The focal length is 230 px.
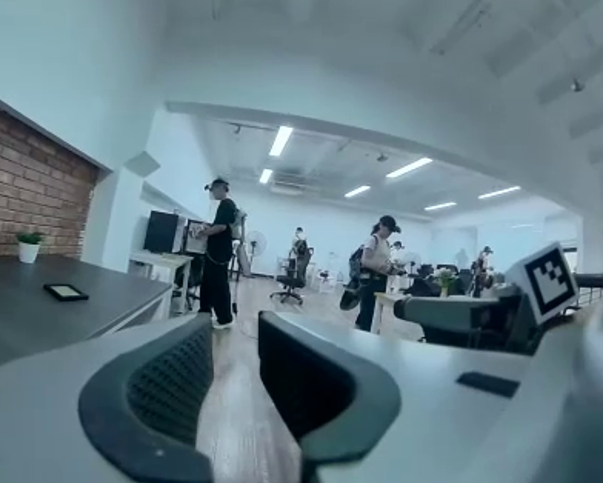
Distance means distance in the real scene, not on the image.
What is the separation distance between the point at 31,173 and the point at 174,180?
2116mm

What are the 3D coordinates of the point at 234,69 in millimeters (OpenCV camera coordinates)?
(-501, -1471, 1606)

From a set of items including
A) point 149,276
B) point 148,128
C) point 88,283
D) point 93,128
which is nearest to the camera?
point 88,283

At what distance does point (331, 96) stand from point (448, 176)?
13.213ft

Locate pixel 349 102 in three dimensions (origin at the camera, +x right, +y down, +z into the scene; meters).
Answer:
(0.482, -1.196, 1.875)

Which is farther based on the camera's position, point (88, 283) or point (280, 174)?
point (280, 174)

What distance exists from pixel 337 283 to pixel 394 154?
2.845m

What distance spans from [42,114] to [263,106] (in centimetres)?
155.2

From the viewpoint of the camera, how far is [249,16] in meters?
1.611

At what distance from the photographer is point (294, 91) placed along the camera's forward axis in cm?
174.5

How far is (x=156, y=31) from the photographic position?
1.234 metres

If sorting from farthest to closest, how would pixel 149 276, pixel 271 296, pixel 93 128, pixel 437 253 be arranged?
pixel 437 253
pixel 271 296
pixel 149 276
pixel 93 128

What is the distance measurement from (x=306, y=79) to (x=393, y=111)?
856 millimetres

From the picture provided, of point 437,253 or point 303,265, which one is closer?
point 303,265

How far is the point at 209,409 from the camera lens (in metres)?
1.279

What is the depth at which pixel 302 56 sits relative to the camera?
1.753m

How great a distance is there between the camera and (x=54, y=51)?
1.442 feet

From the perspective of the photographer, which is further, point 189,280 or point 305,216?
point 305,216

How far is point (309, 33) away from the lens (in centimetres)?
176.8

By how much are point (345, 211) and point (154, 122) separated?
4.364m

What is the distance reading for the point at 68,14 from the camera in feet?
1.316

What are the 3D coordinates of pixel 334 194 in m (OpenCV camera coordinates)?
(0.750, -1.020, 5.187)

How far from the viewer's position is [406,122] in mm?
2033
